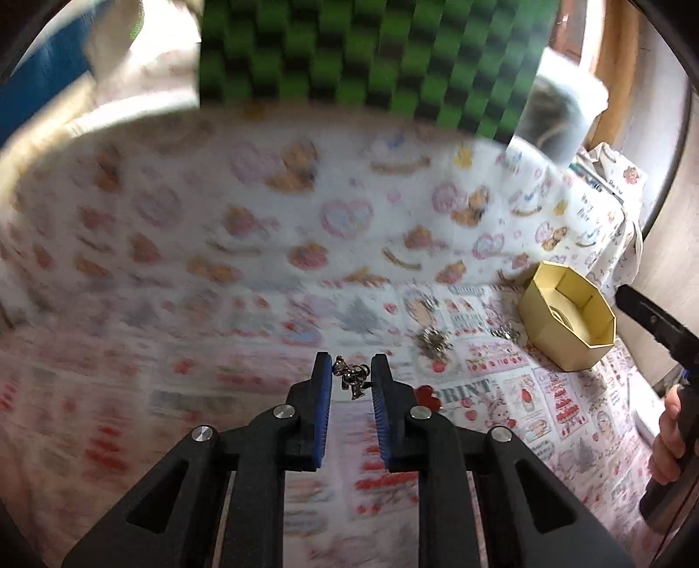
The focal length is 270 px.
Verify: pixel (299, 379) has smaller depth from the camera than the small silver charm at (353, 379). No
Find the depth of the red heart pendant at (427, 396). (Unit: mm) 166 mm
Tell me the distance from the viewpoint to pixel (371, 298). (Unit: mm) 217 mm
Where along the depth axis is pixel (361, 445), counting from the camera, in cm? 13.7 cm
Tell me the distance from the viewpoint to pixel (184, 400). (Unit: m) 0.130 m
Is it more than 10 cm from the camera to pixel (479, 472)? No
